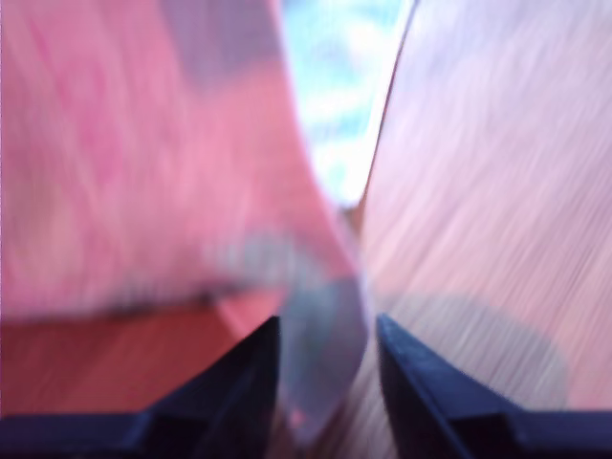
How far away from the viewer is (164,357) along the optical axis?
0.517 ft

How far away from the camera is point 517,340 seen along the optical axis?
0.423 feet

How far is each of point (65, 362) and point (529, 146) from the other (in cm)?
19.4

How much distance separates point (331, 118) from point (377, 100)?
0.071 feet

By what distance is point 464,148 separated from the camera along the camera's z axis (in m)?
0.169

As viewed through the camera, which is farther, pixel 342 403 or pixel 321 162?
pixel 321 162

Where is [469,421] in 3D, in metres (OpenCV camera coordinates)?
(0.025, 0.030, 0.070)

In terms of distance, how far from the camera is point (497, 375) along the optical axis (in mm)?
126

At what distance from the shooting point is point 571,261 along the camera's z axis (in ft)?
0.448

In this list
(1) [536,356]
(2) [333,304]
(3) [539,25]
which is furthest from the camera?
(3) [539,25]

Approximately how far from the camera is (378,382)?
133 mm

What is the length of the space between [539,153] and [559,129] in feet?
0.044

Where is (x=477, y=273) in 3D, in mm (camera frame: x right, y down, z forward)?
(54, 13, 142)

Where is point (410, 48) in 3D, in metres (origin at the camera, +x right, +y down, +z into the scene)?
(0.046, -0.088, 0.206)

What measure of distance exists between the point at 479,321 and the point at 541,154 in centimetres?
6.9

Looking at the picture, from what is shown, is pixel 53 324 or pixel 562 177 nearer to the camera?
pixel 562 177

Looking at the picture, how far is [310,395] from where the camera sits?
0.136 meters

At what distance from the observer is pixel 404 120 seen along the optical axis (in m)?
0.185

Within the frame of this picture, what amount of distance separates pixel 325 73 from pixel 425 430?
0.568 feet

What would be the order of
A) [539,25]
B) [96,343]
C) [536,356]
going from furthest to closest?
[539,25] > [96,343] > [536,356]

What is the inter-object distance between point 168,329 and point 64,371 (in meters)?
0.044

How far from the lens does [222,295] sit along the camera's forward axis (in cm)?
15.8
